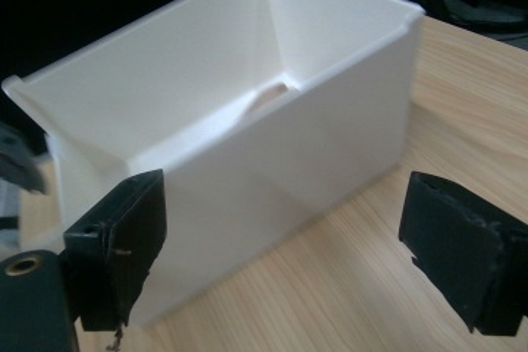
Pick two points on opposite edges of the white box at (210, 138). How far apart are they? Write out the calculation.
Real size ≈ 27.8 cm
Edge pixels: (60, 208), (415, 45)
Size in the image = √((415 - 60)² + (208 - 45)²) = 391 px
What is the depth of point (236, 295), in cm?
26.8
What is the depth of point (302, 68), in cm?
38.1
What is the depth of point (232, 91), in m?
0.412
